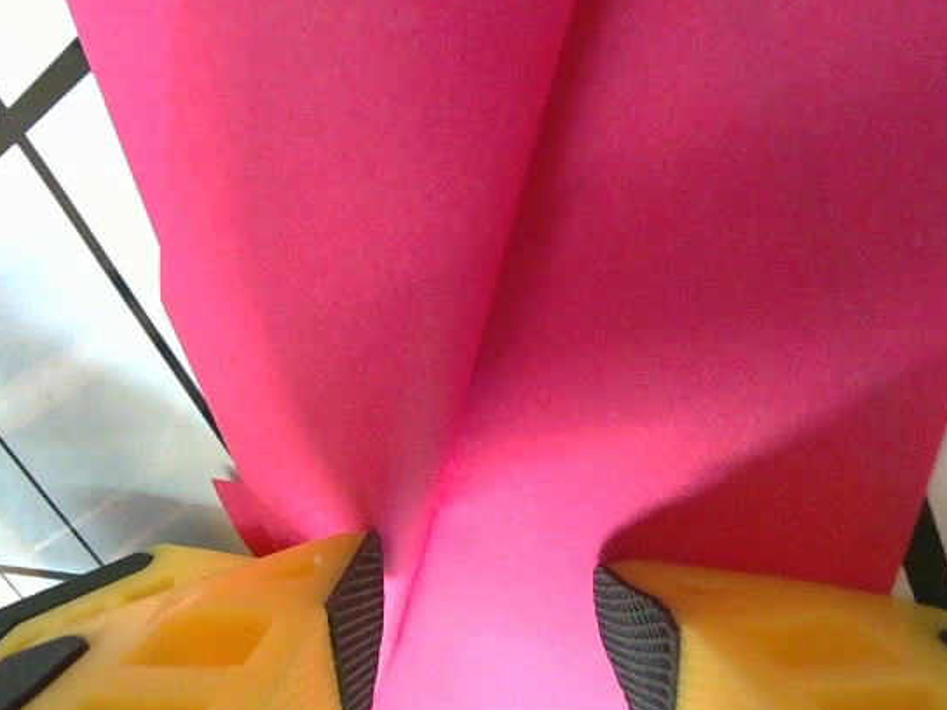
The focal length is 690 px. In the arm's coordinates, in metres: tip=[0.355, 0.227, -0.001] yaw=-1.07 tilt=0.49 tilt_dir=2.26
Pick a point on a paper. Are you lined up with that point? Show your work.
Paper: at (635, 197)
Going straight down, the gripper lands at: (510, 562)
Error right in the picture ≈ 0.012 m
Error up in the picture ≈ 0.053 m
Picture right, in the arm's axes = (cos(yaw), sin(yaw)) = (cos(-1.07), sin(-1.07)) = (0.480, -0.877)
Picture up, in the arm's axes = (-sin(yaw), cos(yaw)) = (0.877, 0.480)
Move = error right · picture right + error up · picture up = 0.012 · (0.480, -0.877) + 0.053 · (0.877, 0.480) = (0.052, 0.015) m
Target = tip + move = (0.355, 0.227) + (0.052, 0.015) = (0.407, 0.242) m
Distance to move = √(0.052² + 0.015²) = 0.054 m
Lined up (within 0.02 m)? 0.054 ≥ 0.02, so no
